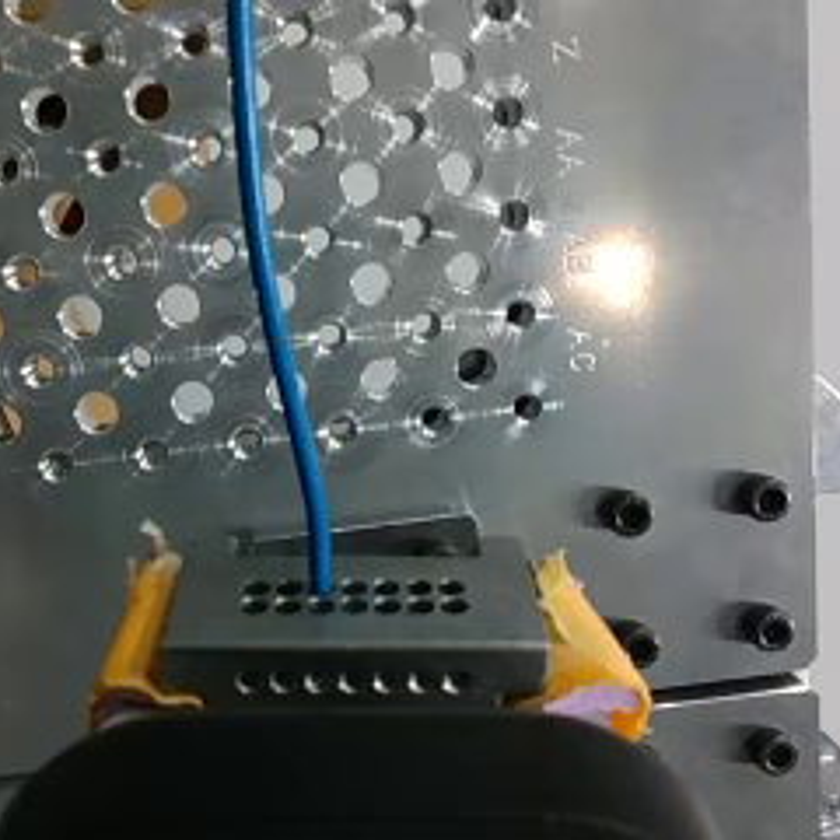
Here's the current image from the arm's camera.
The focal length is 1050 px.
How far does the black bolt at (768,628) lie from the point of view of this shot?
The camera sees the black bolt at (768,628) at a depth of 23.7 cm.
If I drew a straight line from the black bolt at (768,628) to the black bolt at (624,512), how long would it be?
As the crow flies, the black bolt at (768,628) to the black bolt at (624,512) is 4.4 cm.
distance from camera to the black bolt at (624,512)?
The distance between the camera and the black bolt at (624,512) comes out to 22.9 cm.
